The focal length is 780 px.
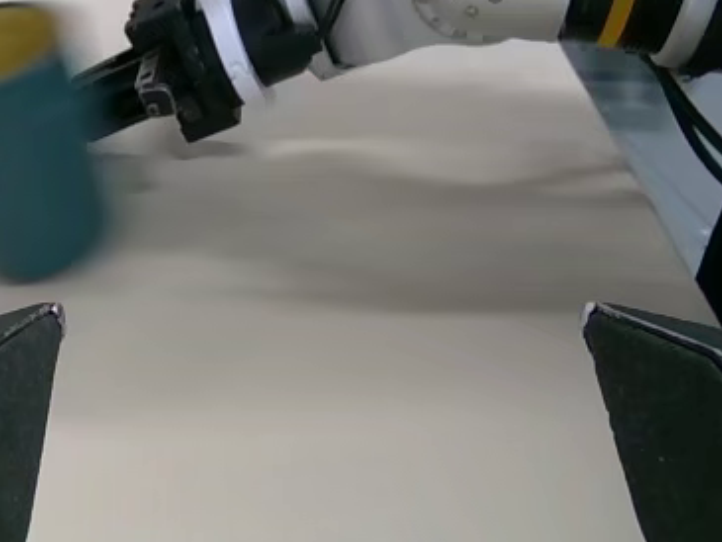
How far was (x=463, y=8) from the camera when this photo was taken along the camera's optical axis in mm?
332

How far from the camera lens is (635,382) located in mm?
94

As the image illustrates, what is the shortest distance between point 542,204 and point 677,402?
0.307 m

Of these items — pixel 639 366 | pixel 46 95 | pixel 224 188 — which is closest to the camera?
pixel 639 366

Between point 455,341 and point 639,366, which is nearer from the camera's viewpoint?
point 639,366

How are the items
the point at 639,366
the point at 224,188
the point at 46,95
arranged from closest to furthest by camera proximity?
1. the point at 639,366
2. the point at 46,95
3. the point at 224,188

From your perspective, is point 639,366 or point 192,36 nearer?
point 639,366

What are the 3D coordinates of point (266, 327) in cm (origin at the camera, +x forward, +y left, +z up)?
(32.6, 4.0, -2.4)

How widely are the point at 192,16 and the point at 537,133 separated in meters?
0.191

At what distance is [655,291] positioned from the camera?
1.127ft

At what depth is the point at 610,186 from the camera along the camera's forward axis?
1.302 ft

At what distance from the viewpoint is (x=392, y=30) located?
0.349m

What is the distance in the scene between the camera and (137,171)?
0.406 m

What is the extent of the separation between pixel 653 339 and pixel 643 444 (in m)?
0.012

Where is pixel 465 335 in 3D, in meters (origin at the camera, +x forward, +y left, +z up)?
(0.324, -0.041, -0.026)

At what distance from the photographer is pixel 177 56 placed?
35.7 cm

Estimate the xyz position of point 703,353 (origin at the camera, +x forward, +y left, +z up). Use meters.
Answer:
(0.084, -0.034, -0.008)

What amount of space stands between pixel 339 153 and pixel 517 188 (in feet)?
0.301

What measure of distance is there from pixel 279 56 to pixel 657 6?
15.7 cm

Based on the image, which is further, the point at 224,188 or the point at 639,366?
the point at 224,188

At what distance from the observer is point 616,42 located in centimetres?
34.2

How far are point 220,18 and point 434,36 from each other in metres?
0.095

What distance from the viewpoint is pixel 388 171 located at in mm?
402
